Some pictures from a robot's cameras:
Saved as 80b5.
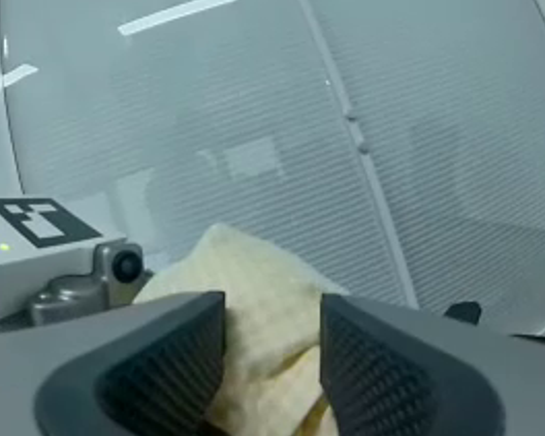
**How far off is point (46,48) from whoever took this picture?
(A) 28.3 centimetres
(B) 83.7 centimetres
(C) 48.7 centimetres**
B

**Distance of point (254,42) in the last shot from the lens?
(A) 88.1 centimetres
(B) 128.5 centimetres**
A

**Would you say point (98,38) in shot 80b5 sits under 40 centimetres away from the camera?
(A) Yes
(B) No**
B

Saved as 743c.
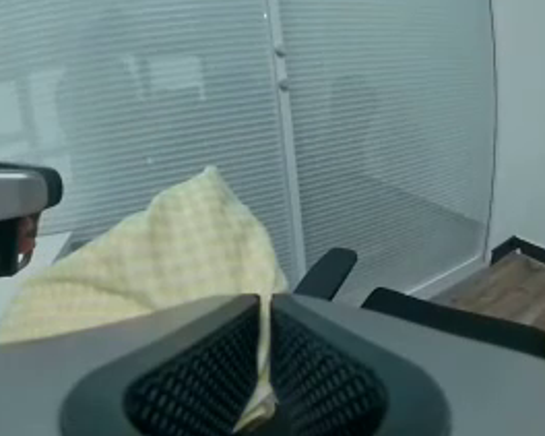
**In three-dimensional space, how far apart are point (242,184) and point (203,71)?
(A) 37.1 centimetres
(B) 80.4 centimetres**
A

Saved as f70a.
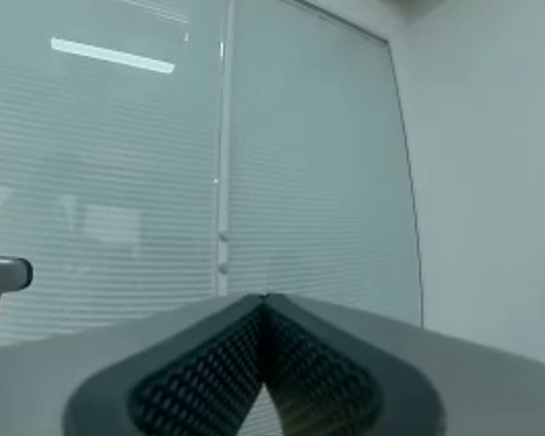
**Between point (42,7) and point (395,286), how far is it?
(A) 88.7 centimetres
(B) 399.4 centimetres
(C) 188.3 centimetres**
C

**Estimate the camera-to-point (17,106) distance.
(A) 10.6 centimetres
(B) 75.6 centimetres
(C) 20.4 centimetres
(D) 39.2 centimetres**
B

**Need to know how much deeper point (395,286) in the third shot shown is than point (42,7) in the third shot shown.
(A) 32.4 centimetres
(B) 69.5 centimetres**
B

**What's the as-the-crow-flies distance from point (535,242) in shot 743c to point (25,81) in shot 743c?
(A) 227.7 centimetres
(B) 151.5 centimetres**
A

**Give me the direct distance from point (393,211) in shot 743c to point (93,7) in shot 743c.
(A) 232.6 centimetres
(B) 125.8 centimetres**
B

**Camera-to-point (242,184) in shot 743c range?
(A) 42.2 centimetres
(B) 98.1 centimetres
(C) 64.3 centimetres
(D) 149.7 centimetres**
B

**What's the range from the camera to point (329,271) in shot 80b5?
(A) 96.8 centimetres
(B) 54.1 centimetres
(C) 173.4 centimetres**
A

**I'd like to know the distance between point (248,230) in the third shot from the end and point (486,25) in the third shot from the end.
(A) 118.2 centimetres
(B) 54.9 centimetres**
A

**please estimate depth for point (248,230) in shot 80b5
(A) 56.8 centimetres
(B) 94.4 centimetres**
B

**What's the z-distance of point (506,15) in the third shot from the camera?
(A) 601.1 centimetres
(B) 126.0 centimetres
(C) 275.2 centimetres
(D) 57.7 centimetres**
B

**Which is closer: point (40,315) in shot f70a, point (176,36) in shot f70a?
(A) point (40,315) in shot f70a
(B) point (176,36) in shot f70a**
A

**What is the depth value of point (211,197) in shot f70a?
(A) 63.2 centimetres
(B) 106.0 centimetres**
B

